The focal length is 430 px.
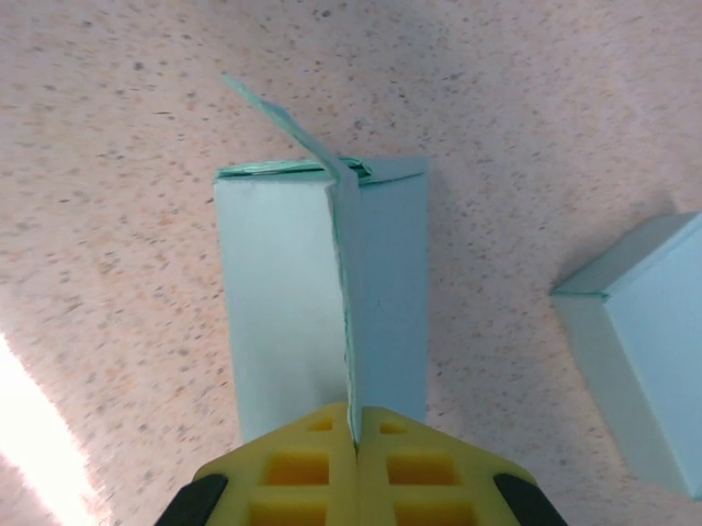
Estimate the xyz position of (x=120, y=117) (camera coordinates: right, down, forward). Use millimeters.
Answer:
(-112, -72, 205)

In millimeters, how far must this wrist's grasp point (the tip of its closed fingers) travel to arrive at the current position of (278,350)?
31

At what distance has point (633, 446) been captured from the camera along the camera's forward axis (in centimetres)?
28.3

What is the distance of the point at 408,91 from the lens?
255 mm

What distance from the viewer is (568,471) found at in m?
0.284

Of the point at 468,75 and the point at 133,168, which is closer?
the point at 133,168

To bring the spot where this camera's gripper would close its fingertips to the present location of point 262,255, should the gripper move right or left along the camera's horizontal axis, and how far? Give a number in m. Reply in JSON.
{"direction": "left", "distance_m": 0.024}

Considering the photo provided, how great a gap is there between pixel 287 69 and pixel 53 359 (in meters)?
0.185

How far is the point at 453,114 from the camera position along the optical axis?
0.264 metres

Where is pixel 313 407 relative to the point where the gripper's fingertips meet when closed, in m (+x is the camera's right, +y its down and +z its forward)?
(-0.011, 0.000, 0.015)

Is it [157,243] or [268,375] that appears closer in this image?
[268,375]

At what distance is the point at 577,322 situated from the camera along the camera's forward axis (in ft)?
0.889

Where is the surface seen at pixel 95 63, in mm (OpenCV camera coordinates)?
(-122, -98, 203)

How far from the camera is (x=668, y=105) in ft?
1.060

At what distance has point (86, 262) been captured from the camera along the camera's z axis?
0.652ft

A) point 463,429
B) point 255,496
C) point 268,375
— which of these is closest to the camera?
point 255,496

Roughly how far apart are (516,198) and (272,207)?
0.708 feet

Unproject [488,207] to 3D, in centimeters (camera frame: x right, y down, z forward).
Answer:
(8.6, -3.8, 27.0)

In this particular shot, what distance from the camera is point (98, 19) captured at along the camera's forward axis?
203 millimetres

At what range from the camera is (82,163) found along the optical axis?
0.200m

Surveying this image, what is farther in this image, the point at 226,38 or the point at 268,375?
the point at 226,38

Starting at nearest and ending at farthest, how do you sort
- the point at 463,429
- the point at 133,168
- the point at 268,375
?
the point at 268,375, the point at 133,168, the point at 463,429

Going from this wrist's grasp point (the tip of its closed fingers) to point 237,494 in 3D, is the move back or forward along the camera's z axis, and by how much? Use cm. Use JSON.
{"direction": "back", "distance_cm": 3.5}

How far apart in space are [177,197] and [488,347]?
19.9cm

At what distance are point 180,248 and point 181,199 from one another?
24 mm

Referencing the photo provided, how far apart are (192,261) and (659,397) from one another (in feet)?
0.920

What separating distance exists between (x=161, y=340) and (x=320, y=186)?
0.152 m
